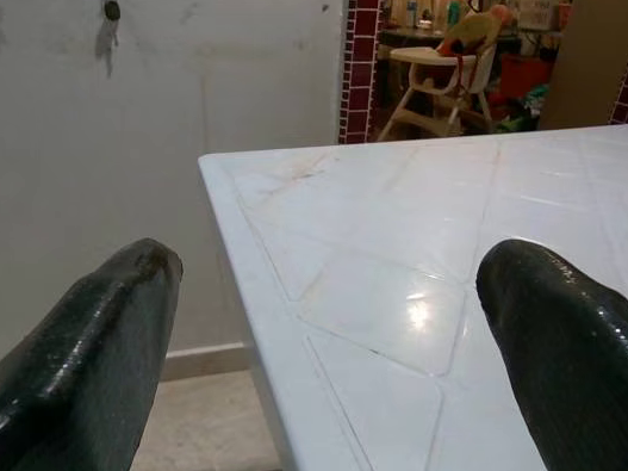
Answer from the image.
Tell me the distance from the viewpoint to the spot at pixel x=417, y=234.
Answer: ~45.0 centimeters
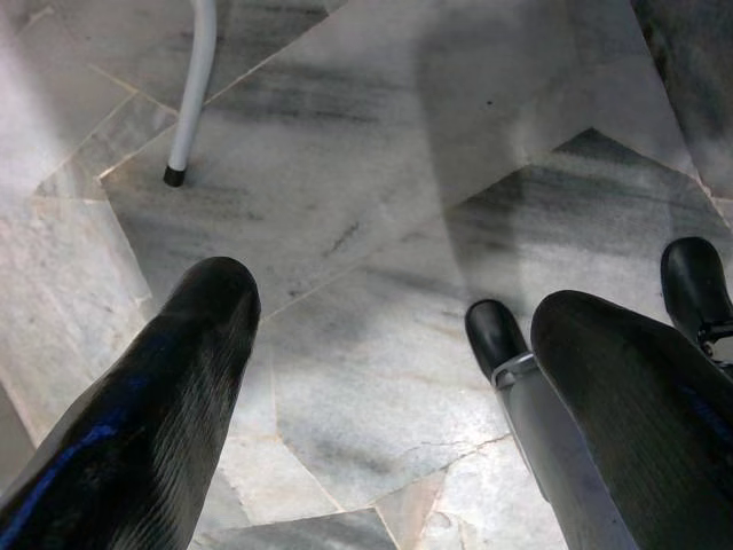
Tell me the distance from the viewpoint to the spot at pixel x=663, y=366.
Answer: ~6.7 centimeters
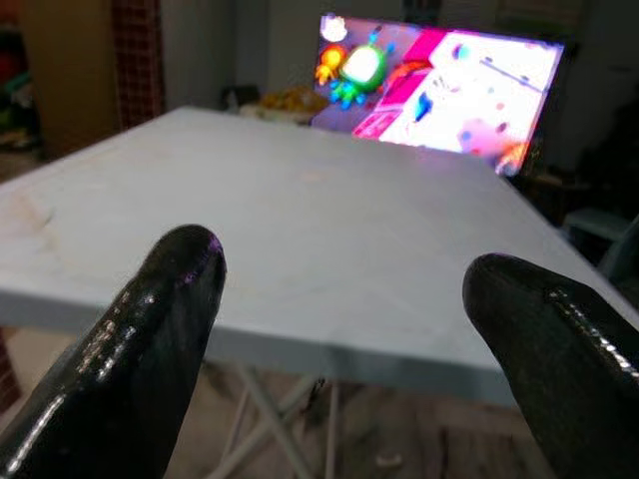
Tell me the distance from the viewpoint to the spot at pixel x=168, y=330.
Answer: ~6.8 centimeters
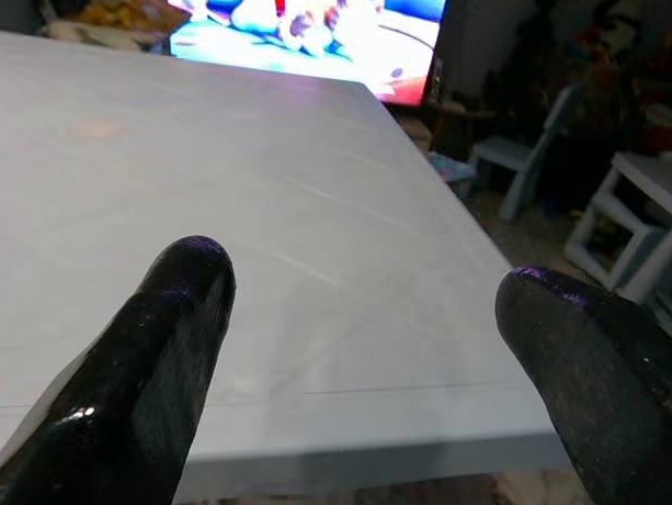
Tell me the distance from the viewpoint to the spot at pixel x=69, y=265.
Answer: ~32.5 centimeters
